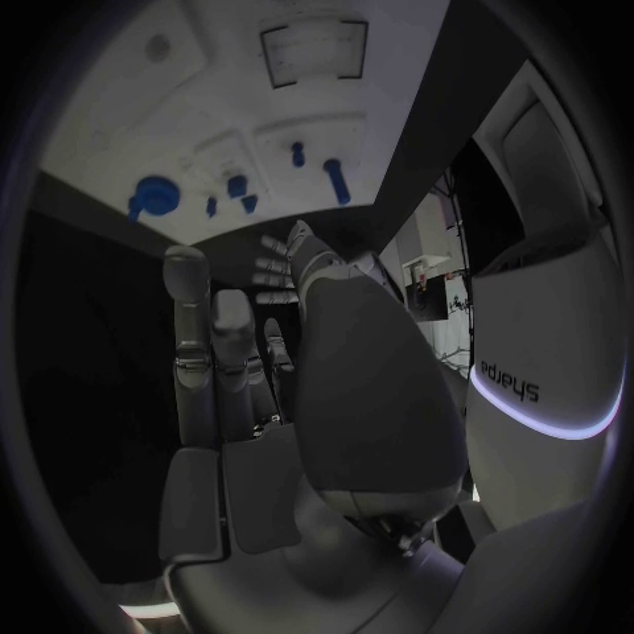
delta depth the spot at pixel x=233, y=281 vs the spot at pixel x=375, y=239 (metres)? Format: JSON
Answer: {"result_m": 0.150}
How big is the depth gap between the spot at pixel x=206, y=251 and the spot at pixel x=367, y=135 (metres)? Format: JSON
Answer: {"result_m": 0.195}
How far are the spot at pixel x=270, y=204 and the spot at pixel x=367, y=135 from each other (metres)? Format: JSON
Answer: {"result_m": 0.161}
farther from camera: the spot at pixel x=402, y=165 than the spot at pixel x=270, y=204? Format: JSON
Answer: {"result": false}
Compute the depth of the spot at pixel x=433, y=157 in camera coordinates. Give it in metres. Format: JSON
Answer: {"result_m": 0.171}
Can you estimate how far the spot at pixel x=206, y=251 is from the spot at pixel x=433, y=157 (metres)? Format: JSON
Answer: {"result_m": 0.438}
